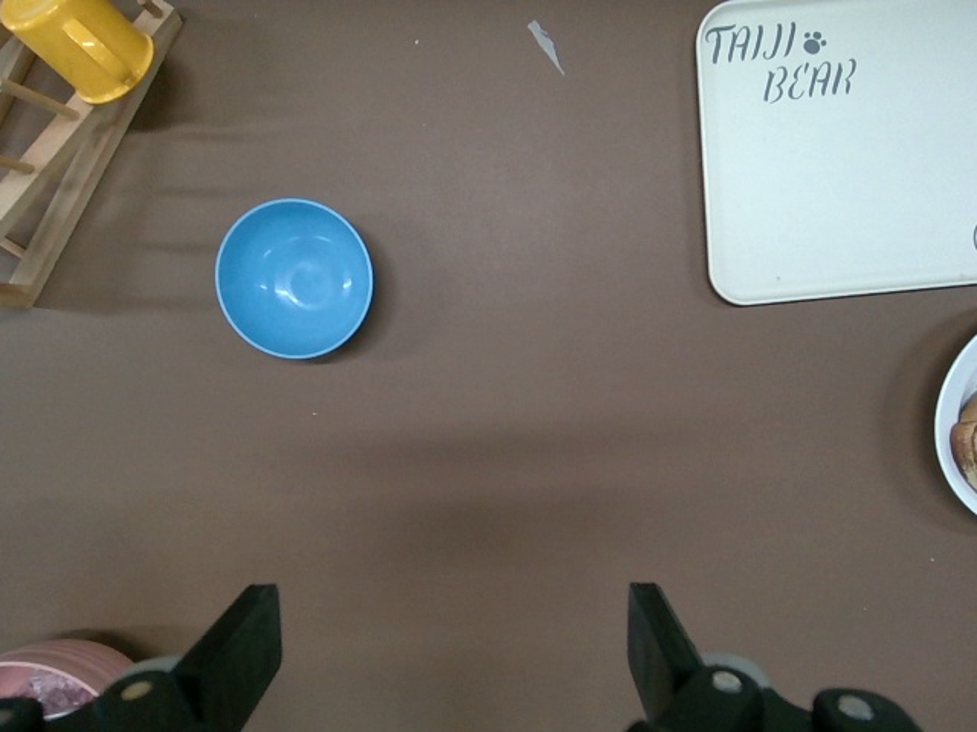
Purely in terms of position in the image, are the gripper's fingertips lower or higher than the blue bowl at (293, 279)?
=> lower
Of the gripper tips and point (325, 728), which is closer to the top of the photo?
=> the gripper tips
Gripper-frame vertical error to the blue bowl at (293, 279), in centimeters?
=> up 11.4
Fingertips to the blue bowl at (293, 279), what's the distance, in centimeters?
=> 43.7
